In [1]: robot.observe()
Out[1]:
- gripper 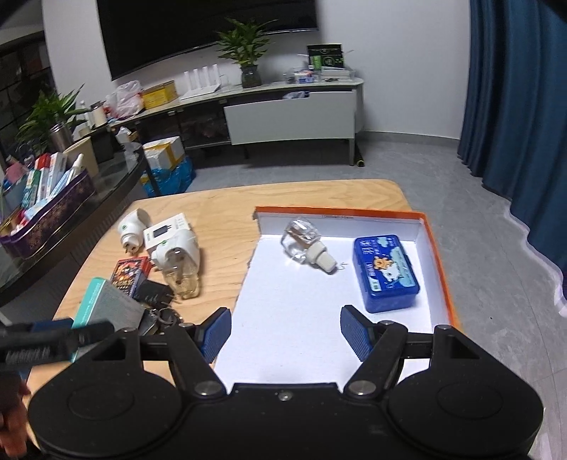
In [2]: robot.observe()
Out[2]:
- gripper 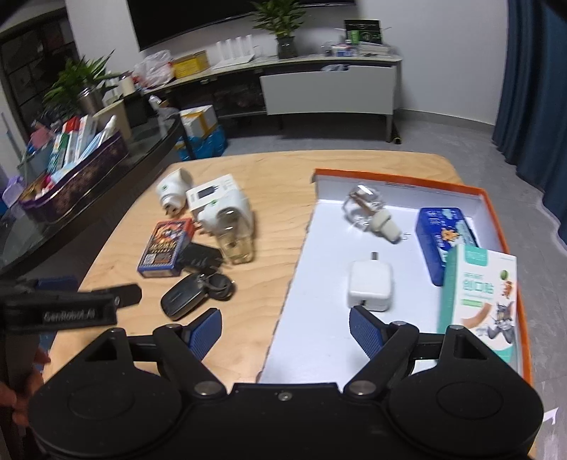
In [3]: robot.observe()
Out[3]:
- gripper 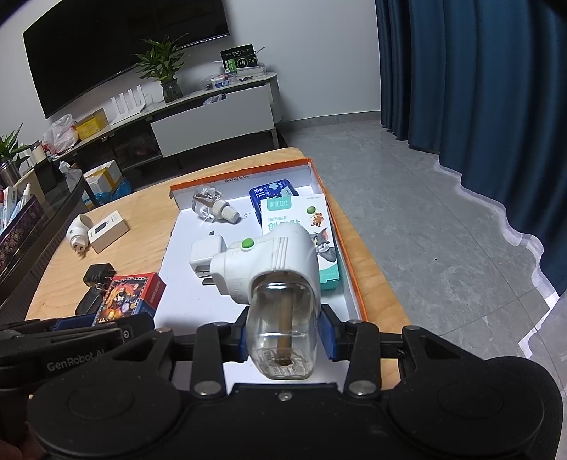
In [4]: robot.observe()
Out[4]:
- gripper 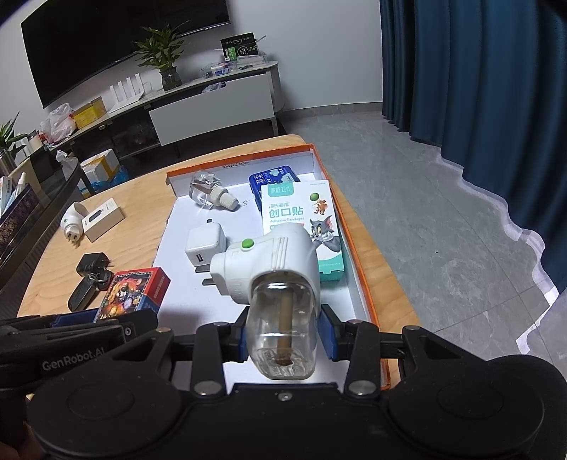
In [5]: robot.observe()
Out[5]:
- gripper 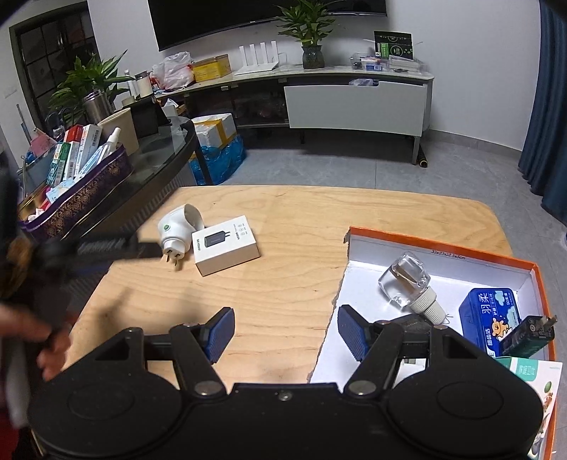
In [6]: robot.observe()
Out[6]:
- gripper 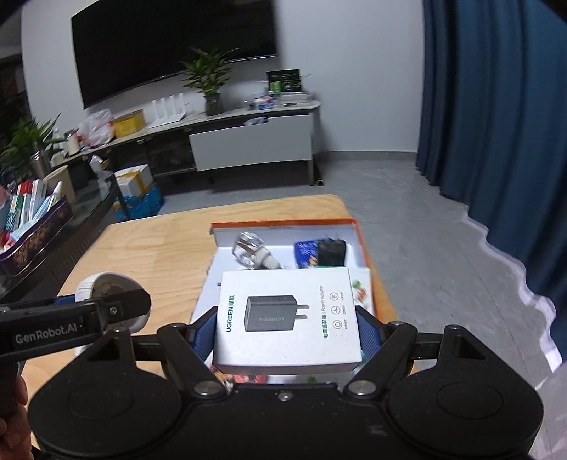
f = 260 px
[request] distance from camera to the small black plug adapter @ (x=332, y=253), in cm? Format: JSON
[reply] {"value_cm": 29.8}
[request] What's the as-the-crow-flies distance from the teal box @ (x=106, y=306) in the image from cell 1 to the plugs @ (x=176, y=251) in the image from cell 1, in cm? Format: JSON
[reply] {"value_cm": 11.7}
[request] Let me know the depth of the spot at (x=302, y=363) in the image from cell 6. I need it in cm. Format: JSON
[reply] {"value_cm": 10.8}
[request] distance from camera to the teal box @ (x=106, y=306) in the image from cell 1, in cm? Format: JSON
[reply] {"value_cm": 22.5}
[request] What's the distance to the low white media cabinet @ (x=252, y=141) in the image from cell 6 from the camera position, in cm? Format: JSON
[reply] {"value_cm": 122.4}
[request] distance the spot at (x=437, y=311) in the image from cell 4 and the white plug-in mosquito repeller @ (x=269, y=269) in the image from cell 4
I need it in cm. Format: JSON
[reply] {"value_cm": 65.8}
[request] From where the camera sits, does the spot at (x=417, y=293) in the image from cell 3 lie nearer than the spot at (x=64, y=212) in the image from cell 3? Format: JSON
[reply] {"value": false}
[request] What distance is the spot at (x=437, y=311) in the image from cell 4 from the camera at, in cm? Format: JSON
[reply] {"value_cm": 60.7}
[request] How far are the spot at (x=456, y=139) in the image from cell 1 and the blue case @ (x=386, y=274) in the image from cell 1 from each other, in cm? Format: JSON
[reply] {"value_cm": 173.5}
